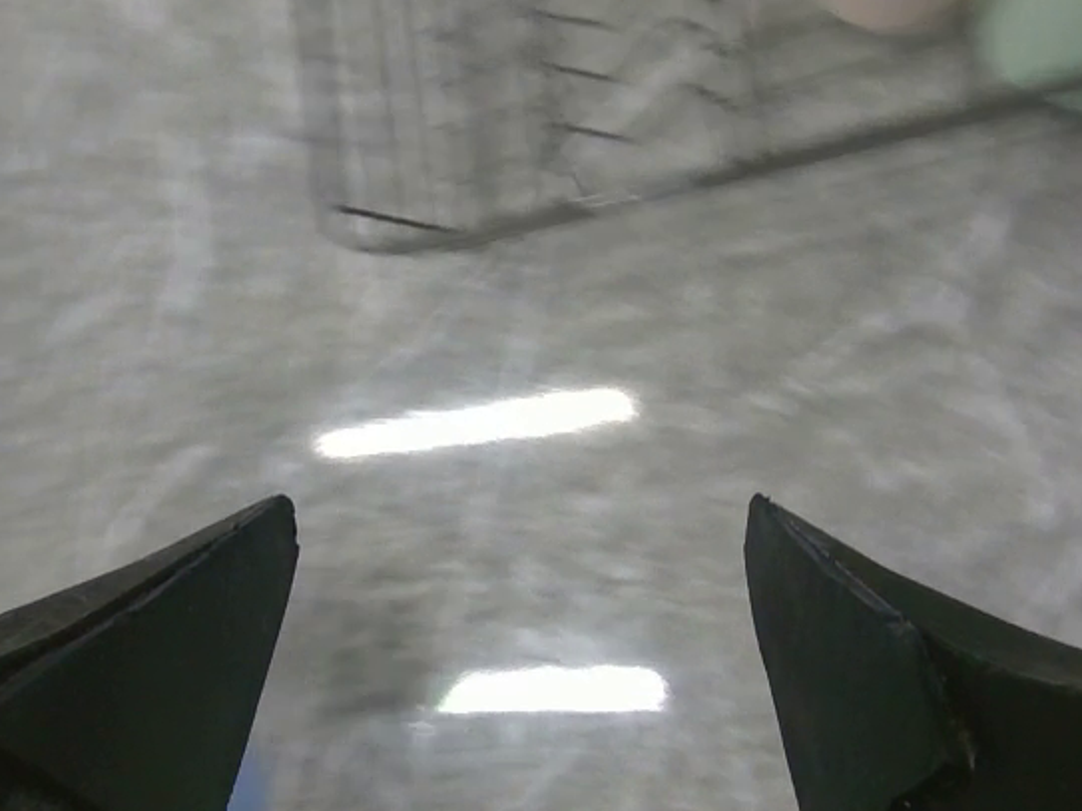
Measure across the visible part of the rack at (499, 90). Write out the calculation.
True size ≈ 42.2 cm
Edges: (303, 99), (1039, 99)
Size in the image = 1039 - 303 = 736 px
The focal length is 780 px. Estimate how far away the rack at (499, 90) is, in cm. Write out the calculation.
Depth = focal length × true size / size in the image = 780 × 42.2 / 736 = 44.7 cm
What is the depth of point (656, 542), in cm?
42.4
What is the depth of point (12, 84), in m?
0.599
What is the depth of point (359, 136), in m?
0.495
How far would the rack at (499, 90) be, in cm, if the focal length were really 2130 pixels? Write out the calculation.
Depth = focal length × true size / size in the image = 2130 × 42.2 / 736 = 122.1 cm
